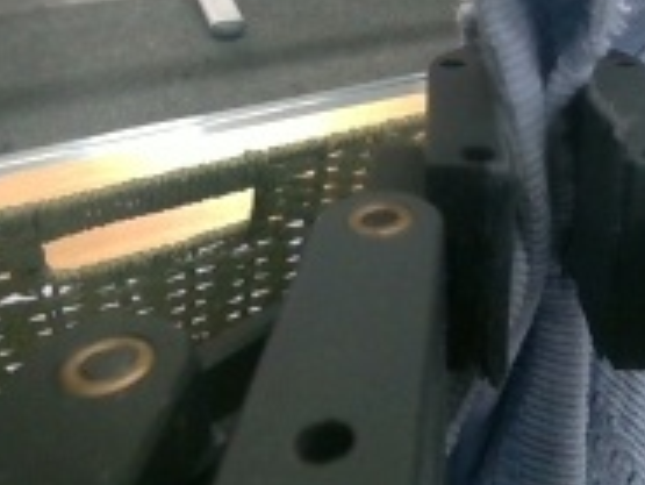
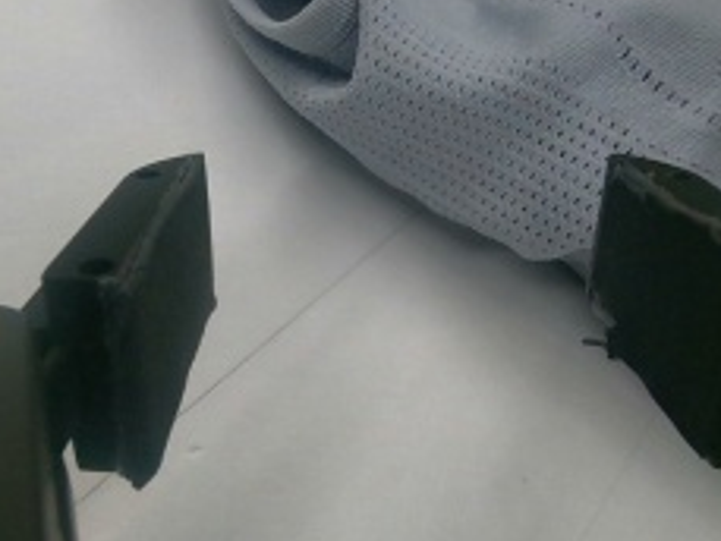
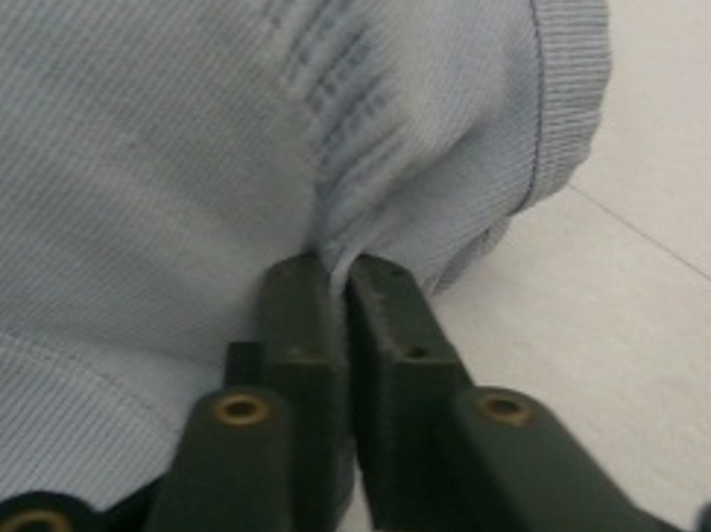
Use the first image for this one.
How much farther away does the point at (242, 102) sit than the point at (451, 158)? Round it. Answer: around 138 cm
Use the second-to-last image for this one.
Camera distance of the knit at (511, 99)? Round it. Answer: around 18 cm
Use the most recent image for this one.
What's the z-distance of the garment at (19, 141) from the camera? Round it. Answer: around 8 cm
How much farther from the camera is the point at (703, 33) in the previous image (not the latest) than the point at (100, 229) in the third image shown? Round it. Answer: 8 cm
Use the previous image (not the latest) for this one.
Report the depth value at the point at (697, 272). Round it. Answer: around 9 cm
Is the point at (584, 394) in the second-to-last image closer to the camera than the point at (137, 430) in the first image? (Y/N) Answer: N
